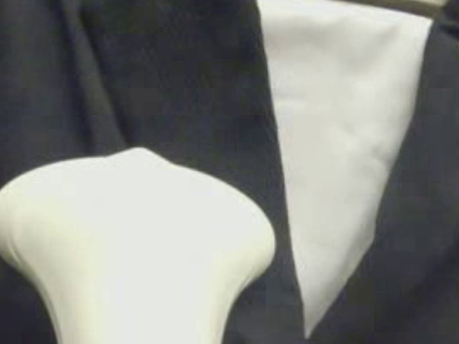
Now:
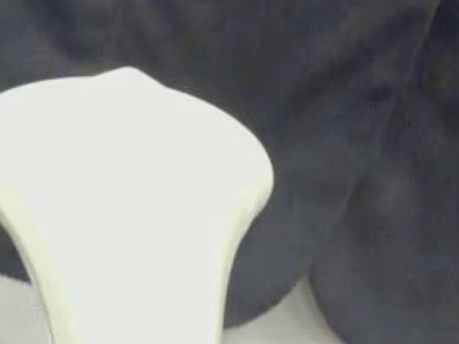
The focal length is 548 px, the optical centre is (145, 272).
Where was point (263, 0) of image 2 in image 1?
out of view
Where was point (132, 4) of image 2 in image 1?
out of view
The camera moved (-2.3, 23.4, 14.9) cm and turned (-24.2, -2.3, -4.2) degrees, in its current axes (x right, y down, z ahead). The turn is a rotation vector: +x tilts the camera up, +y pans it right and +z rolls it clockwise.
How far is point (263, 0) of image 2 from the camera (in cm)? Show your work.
Same point in image 1: out of view, so can't triangulate
Depth by eye ≈ 17.4 cm
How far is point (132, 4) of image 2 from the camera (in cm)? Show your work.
Same point in image 1: out of view, so can't triangulate
Depth by eye ≈ 18.1 cm
